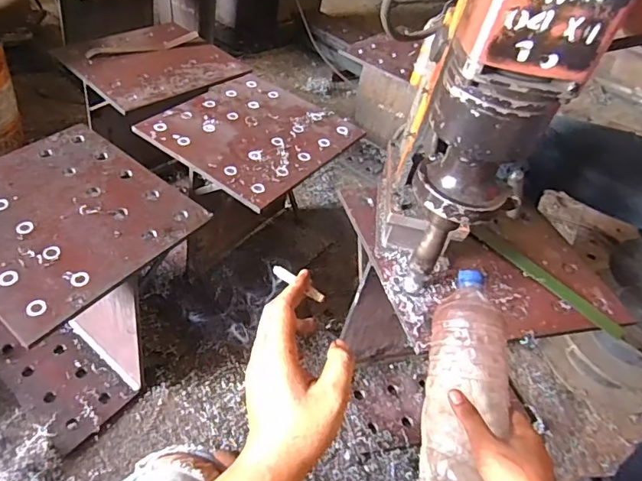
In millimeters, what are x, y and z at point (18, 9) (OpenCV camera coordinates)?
(-835, -639, 1197)

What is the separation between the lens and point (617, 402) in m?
1.31

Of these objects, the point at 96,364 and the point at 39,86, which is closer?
the point at 96,364

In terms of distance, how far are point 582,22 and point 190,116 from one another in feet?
2.75

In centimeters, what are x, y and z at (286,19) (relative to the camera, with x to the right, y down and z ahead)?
(-18.6, -117.8, 249.2)

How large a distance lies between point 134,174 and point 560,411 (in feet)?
3.61

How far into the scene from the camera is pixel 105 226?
824 millimetres

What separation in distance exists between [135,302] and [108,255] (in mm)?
405

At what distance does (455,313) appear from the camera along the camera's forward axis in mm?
652

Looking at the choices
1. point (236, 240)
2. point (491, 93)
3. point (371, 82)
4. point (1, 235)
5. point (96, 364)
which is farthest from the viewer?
point (371, 82)

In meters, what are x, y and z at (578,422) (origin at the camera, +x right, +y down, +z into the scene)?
(0.571, 0.403, 1.247)

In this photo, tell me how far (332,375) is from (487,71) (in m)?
0.38

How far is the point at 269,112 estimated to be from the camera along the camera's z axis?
1.19 m

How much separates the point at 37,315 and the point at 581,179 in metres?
1.09

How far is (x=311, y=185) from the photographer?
1676mm

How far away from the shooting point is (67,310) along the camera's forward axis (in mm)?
704

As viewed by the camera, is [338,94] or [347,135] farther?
[338,94]

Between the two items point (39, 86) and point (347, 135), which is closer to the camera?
point (347, 135)

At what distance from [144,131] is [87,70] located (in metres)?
0.33

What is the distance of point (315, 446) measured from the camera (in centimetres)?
39.9

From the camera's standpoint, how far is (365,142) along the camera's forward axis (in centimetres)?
190.9

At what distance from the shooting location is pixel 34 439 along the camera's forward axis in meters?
0.89

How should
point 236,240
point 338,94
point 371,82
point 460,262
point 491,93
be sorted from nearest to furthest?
point 491,93
point 460,262
point 236,240
point 371,82
point 338,94
